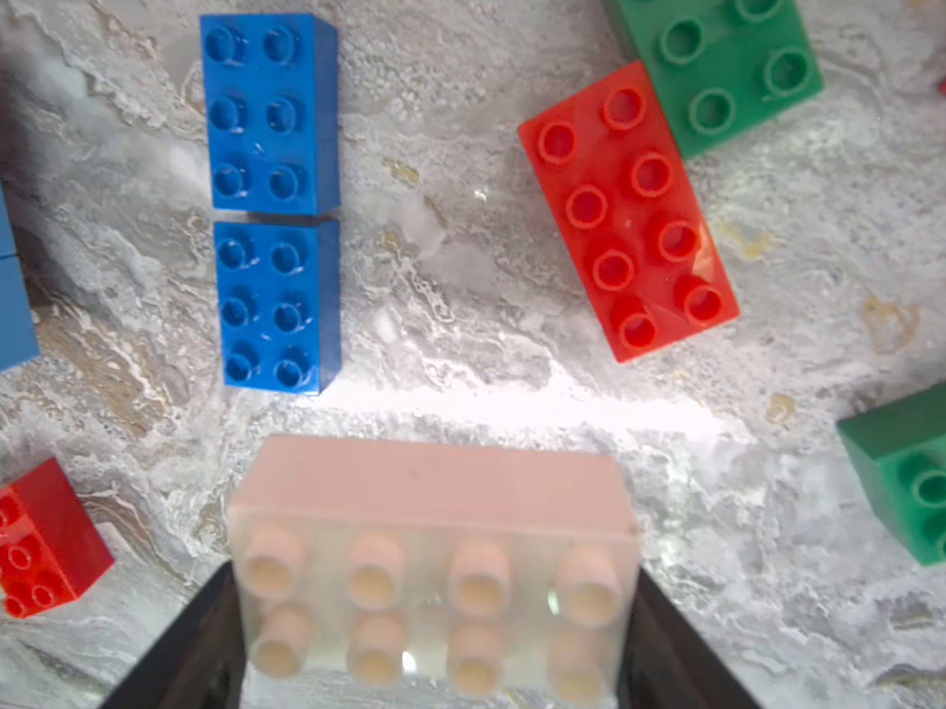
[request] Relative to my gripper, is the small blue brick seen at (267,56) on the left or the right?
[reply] left
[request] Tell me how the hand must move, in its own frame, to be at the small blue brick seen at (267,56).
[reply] Left by 41 millimeters, up by 77 millimeters, forward by 82 millimeters
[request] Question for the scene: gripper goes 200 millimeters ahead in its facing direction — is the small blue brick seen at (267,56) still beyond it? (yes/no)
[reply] No
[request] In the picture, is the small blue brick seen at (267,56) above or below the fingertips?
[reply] Above
